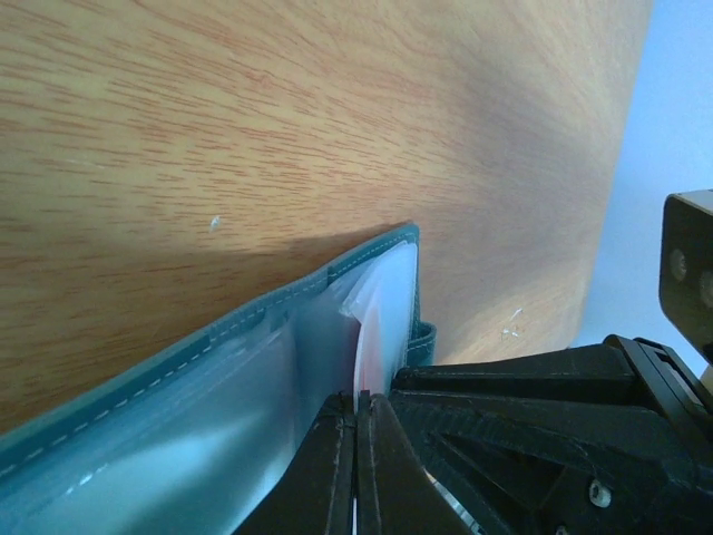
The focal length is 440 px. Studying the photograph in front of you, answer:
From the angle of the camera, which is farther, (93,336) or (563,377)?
(563,377)

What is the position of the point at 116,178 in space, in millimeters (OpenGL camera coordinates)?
(-41, 15, -75)

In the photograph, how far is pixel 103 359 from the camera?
8.0 centimetres

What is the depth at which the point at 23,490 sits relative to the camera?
66 mm

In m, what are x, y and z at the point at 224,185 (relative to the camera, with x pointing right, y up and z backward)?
(-0.028, 0.017, -0.093)

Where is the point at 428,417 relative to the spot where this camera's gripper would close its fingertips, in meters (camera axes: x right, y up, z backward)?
(0.023, -0.014, -0.040)

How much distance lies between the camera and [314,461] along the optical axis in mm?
65

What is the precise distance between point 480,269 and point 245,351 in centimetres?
16.4

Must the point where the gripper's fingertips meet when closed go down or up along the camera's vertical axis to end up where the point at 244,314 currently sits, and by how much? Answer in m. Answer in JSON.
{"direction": "up", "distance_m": 0.022}

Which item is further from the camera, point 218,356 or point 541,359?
point 541,359

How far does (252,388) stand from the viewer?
0.331 feet

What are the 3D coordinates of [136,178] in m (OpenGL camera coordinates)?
(-0.039, 0.015, -0.078)

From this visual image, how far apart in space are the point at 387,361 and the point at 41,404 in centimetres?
9.3

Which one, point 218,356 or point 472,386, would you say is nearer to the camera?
point 218,356

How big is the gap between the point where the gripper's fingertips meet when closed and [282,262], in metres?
0.043

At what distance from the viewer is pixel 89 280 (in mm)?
75

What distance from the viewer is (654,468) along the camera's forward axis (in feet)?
0.349

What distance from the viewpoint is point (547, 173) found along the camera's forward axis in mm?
302

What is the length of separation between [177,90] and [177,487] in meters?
0.078

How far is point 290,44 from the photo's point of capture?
0.100 meters

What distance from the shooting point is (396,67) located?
0.135m

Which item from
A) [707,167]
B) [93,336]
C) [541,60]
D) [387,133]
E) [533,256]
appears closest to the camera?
[93,336]

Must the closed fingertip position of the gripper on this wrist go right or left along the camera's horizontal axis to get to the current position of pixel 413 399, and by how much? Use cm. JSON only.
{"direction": "right", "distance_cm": 1.9}

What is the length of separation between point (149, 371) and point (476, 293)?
0.185 m

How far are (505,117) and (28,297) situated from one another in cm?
21.2

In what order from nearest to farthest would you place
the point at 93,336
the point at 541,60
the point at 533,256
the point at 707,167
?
1. the point at 93,336
2. the point at 541,60
3. the point at 533,256
4. the point at 707,167

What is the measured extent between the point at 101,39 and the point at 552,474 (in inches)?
6.59
